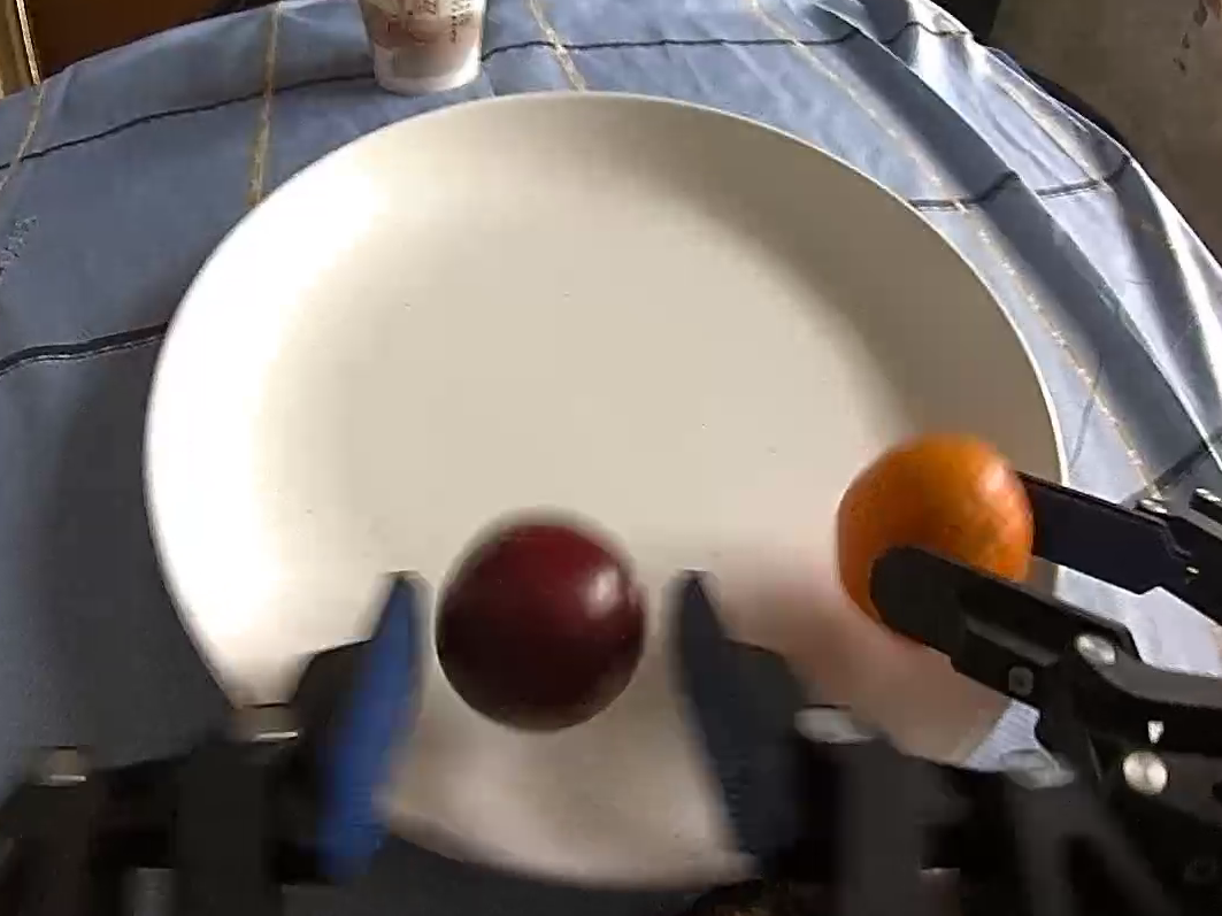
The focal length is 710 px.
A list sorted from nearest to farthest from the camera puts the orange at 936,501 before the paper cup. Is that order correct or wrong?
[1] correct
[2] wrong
1
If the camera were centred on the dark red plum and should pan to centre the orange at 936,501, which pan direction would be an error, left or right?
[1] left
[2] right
1
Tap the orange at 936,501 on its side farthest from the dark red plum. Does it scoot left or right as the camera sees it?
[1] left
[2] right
1
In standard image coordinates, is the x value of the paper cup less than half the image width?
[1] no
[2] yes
2
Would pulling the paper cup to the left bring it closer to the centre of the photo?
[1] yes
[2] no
2
